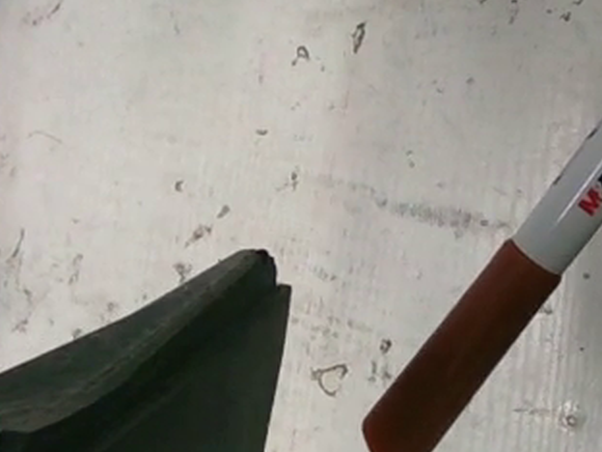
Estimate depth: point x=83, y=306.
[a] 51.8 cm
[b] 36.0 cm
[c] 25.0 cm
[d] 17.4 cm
b
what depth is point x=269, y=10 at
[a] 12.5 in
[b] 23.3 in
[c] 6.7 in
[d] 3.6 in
a
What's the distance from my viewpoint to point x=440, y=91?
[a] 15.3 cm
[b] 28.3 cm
b
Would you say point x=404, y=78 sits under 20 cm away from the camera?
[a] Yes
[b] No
b
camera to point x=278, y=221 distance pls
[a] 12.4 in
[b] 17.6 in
a
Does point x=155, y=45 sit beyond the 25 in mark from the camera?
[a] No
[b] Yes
a
